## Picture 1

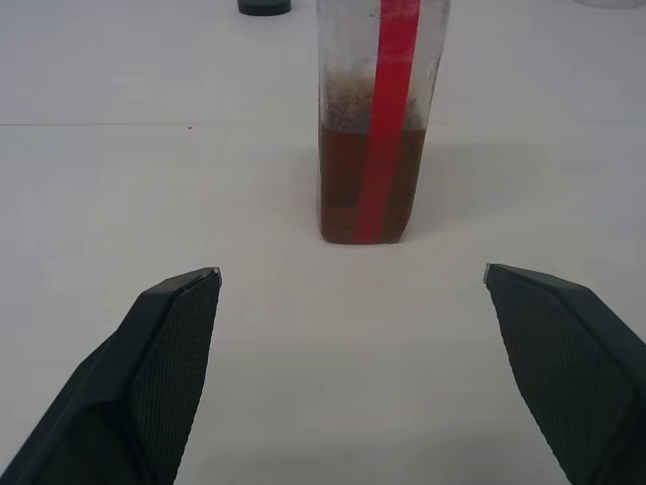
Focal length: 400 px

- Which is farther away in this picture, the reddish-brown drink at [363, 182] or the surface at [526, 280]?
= reddish-brown drink at [363, 182]
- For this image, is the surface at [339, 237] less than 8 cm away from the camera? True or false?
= false
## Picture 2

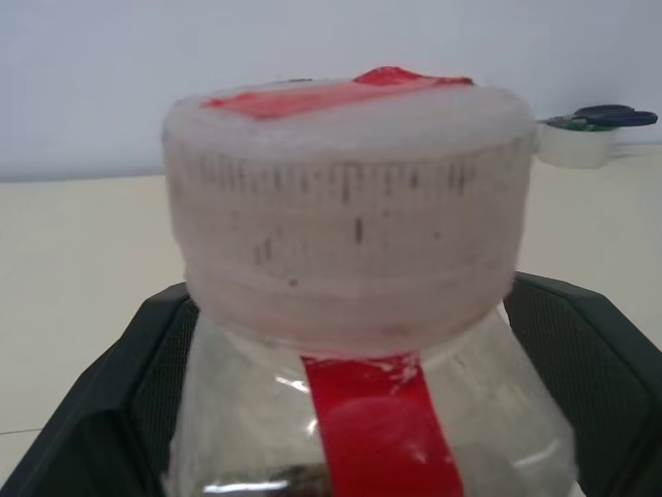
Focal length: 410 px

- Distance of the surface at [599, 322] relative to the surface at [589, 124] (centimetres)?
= 52.3
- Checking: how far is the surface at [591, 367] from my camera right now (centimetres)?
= 6.5
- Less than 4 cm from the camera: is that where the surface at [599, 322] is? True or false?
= false
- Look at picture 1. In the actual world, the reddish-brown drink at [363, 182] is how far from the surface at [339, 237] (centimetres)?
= 3.0
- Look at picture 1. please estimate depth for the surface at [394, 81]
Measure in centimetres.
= 14.6
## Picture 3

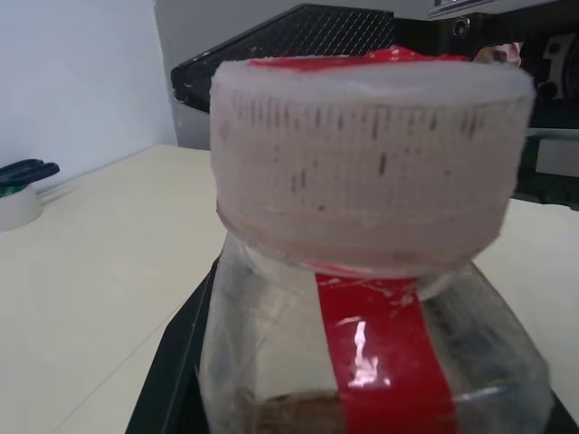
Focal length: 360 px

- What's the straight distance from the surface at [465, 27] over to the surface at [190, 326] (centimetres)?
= 11.0
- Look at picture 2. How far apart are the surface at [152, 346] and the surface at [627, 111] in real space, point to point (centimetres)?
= 61.2
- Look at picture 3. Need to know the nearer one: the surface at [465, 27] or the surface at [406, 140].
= surface at [406, 140]
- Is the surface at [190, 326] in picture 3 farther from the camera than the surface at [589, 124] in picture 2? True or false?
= false
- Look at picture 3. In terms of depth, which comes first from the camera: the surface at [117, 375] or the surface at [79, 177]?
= surface at [117, 375]
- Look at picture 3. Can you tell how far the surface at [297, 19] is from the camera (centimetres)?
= 8.2
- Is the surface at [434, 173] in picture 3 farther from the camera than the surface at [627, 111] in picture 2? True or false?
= false
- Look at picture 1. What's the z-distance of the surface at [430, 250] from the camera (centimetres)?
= 18.3
